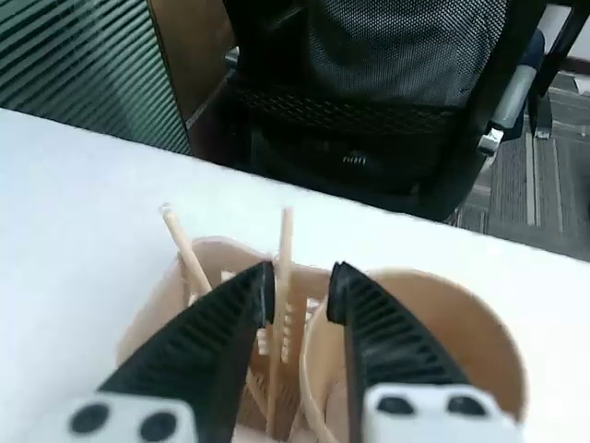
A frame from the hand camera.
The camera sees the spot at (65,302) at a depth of 37.2 cm.
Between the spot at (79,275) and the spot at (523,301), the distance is 39.4 cm.
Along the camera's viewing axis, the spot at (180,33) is 91.6 cm out.
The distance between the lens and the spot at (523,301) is 35.6 cm.
